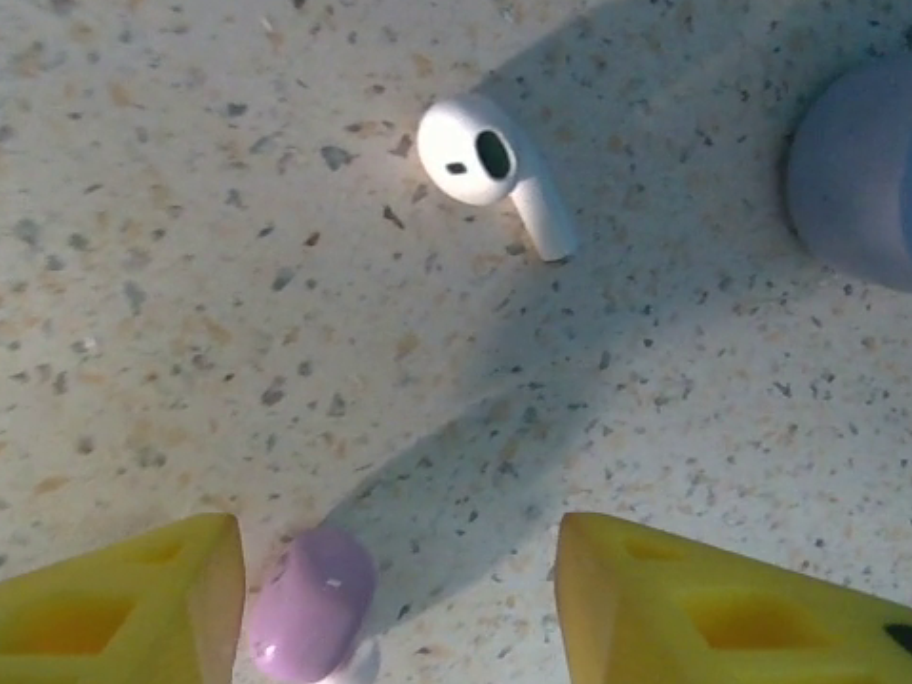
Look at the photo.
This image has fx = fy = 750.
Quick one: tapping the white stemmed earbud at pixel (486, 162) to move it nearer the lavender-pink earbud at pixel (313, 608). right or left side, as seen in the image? right
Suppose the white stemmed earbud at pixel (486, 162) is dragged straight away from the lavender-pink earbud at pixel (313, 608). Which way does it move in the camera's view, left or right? right
